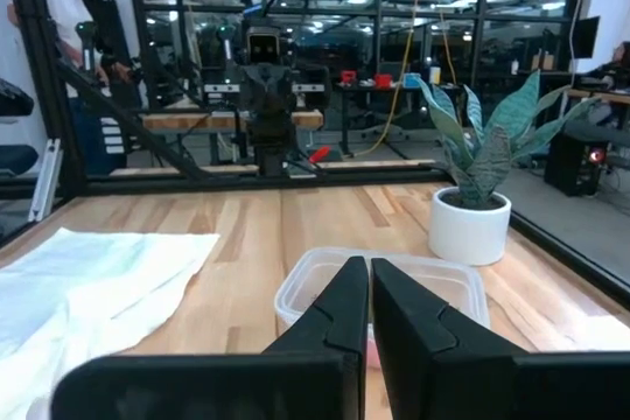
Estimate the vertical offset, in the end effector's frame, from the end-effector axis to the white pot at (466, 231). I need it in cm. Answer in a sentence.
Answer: The up/down offset of the white pot at (466, 231) from the tool axis, in the gripper's own frame, is 13.9 centimeters down.
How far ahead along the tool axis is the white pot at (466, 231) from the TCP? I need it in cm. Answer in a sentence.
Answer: Only counting the approach direction, the white pot at (466, 231) is forward of the fingertip plane by 34.5 centimeters.
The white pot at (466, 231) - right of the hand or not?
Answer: yes
